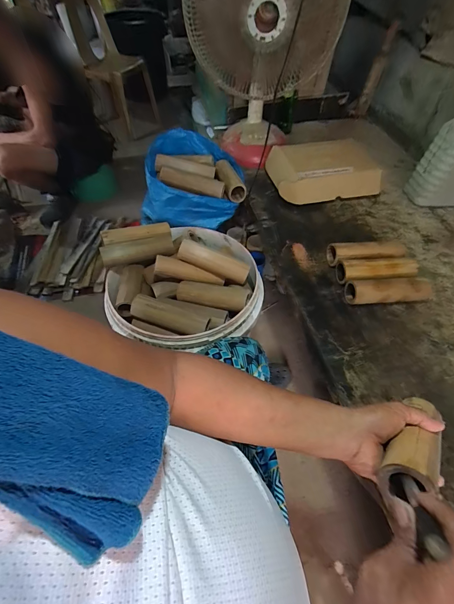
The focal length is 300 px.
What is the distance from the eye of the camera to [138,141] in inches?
94.76

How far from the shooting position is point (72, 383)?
8.04 inches

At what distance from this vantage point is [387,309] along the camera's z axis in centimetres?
68.8

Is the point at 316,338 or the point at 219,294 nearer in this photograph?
the point at 316,338

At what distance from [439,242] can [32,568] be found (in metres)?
1.02

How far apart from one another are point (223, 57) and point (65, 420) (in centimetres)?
102.6

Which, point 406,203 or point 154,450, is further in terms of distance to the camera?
point 406,203

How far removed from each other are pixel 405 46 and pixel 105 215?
57.55 inches

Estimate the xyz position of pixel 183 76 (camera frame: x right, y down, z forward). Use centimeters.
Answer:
(-32.0, -166.9, 226.2)

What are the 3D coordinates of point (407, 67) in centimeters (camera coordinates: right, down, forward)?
(63.4, -82.4, 107.0)

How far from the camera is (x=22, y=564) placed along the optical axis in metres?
0.18

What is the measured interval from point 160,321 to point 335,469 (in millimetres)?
721

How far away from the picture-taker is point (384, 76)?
1.13 metres

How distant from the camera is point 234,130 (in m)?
1.10

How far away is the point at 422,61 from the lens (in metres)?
1.01

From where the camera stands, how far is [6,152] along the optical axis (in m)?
1.27

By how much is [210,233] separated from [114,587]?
0.79 m

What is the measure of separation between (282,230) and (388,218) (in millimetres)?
324

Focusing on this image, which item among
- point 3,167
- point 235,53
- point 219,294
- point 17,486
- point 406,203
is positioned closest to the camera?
point 17,486

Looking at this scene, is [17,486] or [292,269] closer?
[17,486]

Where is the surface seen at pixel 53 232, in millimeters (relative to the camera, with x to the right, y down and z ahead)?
(-895, -360, 1575)

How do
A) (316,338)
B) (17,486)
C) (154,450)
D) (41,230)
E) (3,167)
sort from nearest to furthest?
(17,486)
(154,450)
(316,338)
(3,167)
(41,230)

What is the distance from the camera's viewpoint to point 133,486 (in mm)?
212
